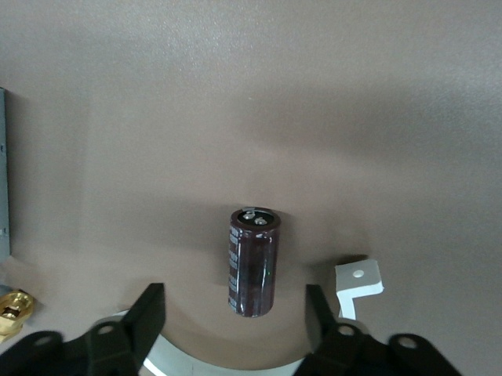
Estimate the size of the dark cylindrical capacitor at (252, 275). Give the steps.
Actual span ≈ 6.7 cm
Edges: (251, 317), (255, 208)
Span in pixels = √((255 − 251)² + (317 − 208)²) = 109 px
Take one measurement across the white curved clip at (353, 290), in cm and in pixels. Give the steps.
Actual span ≈ 2.6 cm
Edges: (336, 293), (383, 286)
Span in pixels = √((383 − 336)² + (293 − 286)²) = 48 px
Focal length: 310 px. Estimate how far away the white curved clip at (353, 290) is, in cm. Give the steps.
Depth = focal length × actual span ÷ span in pixels = 310 × 2.6 ÷ 48 = 16.8 cm
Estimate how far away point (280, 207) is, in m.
0.19
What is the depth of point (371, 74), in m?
0.15
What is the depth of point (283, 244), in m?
0.20
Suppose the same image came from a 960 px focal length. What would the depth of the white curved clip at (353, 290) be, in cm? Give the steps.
Depth = focal length × actual span ÷ span in pixels = 960 × 2.6 ÷ 48 = 52.0 cm
